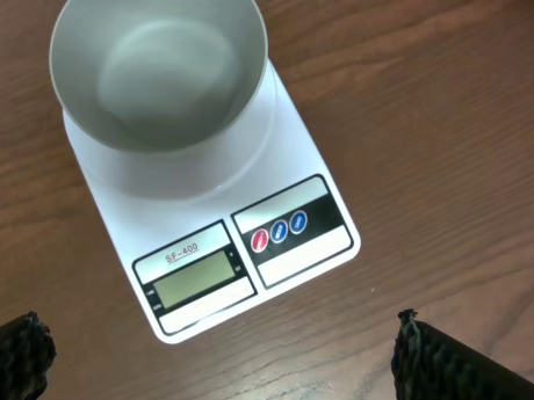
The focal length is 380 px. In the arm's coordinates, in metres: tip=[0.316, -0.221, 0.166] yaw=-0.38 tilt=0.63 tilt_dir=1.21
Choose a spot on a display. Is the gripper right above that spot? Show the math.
Display: pixel (208, 271)
Where the gripper would land: (227, 301)
Offset right in the image ≈ -0.013 m
Offset up in the image ≈ 0.020 m
Image right, in the arm's axes = (cos(yaw), sin(yaw)) = (cos(-0.38), sin(-0.38)) = (0.929, -0.371)
Image up, in the arm's axes = (-sin(yaw), cos(yaw)) = (0.371, 0.929)
Move = offset right × image right + offset up × image up = -0.013 × (0.929, -0.371) + 0.020 × (0.371, 0.929) = (-0.005, 0.023) m
New position = tip + move = (0.316, -0.221) + (-0.005, 0.023) = (0.311, -0.198) m
Length of the move = √((-0.005)² + 0.023²) = 0.024 m
Lined up (within 0.02 m)? 0.024 ≥ 0.02, so no
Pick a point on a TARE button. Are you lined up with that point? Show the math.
TARE button: pixel (278, 232)
Where the gripper would land: (227, 301)
Offset right in the image ≈ 0.033 m
Offset up in the image ≈ 0.046 m
Image right, in the arm's axes = (cos(yaw), sin(yaw)) = (cos(-0.38), sin(-0.38)) = (0.929, -0.371)
Image up, in the arm's axes = (-sin(yaw), cos(yaw)) = (0.371, 0.929)
Move = offset right × image right + offset up × image up = 0.033 × (0.929, -0.371) + 0.046 × (0.371, 0.929) = (0.048, 0.030) m
New position = tip + move = (0.316, -0.221) + (0.048, 0.030) = (0.364, -0.191) m
Length of the move = √(0.048² + 0.030²) = 0.057 m
Lined up (within 0.02 m)? 0.057 ≥ 0.02, so no
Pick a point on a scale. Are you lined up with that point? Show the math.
Scale: pixel (229, 222)
Where the gripper would land: (227, 301)
Offset right in the image ≈ 0.001 m
Offset up in the image ≈ 0.052 m
Image right, in the arm's axes = (cos(yaw), sin(yaw)) = (cos(-0.38), sin(-0.38)) = (0.929, -0.371)
Image up, in the arm's axes = (-sin(yaw), cos(yaw)) = (0.371, 0.929)
Move = offset right × image right + offset up × image up = 0.001 × (0.929, -0.371) + 0.052 × (0.371, 0.929) = (0.020, 0.048) m
New position = tip + move = (0.316, -0.221) + (0.020, 0.048) = (0.336, -0.173) m
Length of the move = √(0.020² + 0.048²) = 0.052 m
Lined up (within 0.02 m)? 0.052 ≥ 0.02, so no
